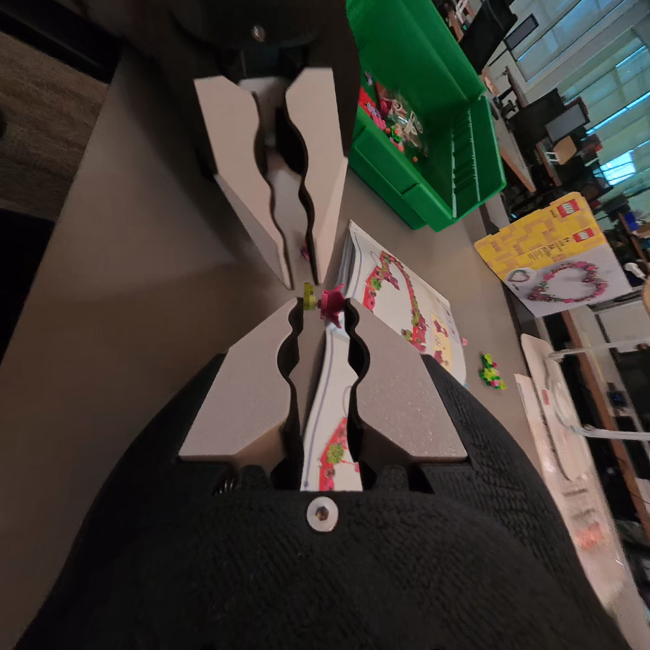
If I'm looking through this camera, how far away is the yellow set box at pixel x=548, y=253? Somewhere near 43.5 cm.
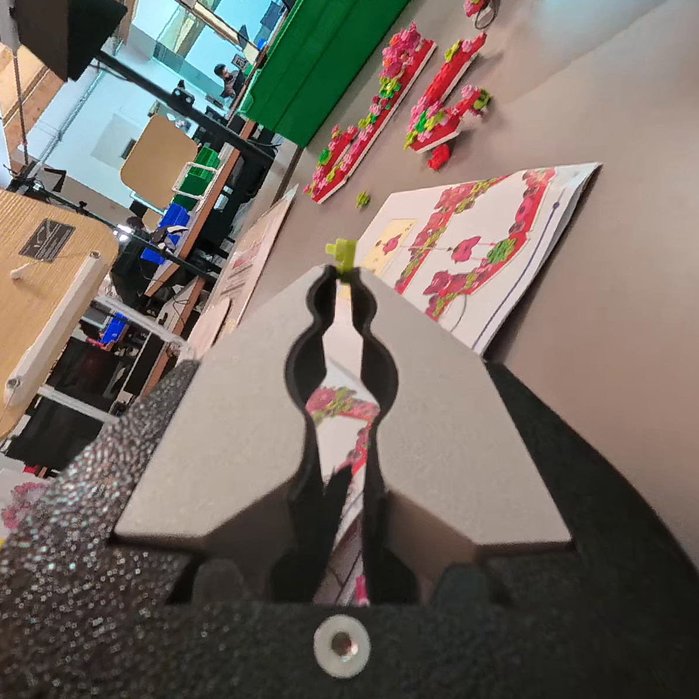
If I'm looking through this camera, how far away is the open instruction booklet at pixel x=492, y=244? Somewhere near 20.7 cm.
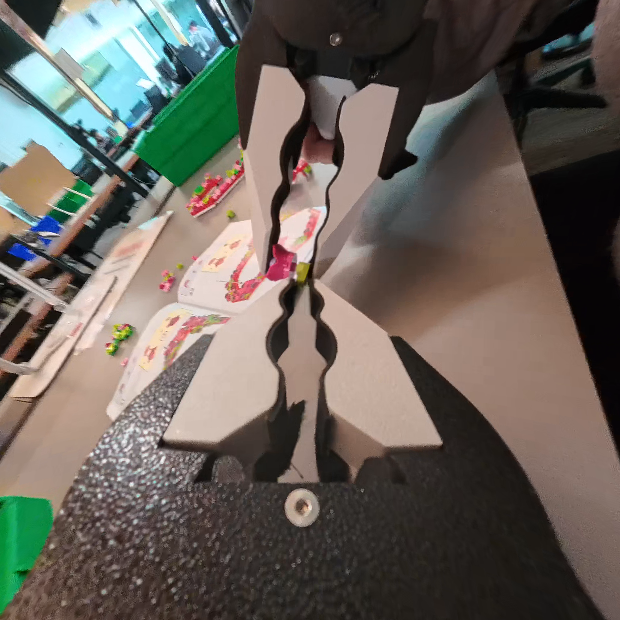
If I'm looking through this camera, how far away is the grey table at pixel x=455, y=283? Somewhere near 15.7 cm.
